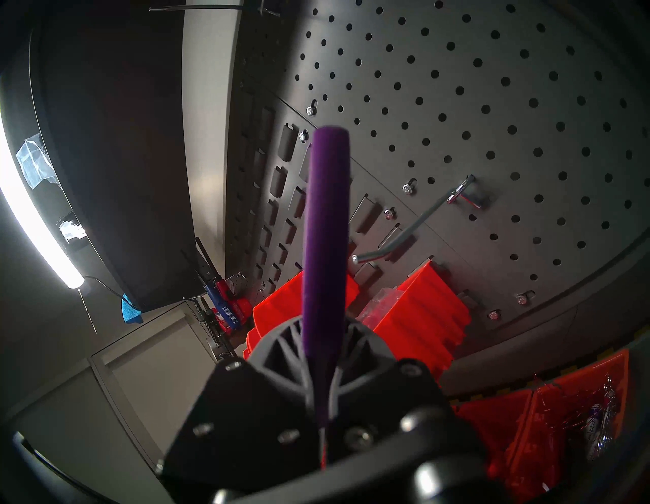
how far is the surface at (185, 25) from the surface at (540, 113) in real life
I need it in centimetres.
About 61.5 centimetres apart.
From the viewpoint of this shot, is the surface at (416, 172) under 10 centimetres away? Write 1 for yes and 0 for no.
0
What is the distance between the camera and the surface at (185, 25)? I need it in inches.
That's 15.7 inches.
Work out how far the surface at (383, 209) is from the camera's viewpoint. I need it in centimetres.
It's 28.0 centimetres away.
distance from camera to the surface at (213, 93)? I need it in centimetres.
About 42.3 centimetres from the camera.
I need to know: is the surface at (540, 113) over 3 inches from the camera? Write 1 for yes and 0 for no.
1
